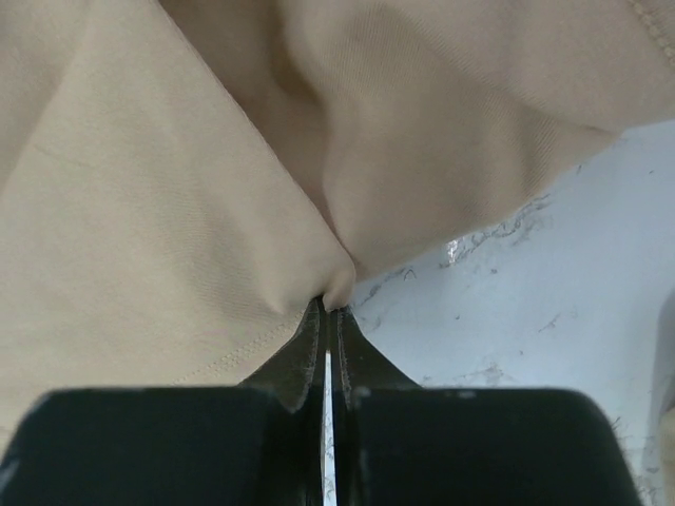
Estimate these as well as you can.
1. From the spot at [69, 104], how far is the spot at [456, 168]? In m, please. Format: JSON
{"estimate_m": 0.118}
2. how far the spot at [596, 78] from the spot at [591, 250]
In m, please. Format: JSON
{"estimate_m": 0.060}
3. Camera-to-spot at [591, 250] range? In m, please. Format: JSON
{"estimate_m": 0.133}
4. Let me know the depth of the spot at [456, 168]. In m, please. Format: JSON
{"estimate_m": 0.118}
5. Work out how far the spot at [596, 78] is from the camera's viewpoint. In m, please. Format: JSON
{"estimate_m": 0.094}
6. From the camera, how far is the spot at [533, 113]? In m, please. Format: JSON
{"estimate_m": 0.105}
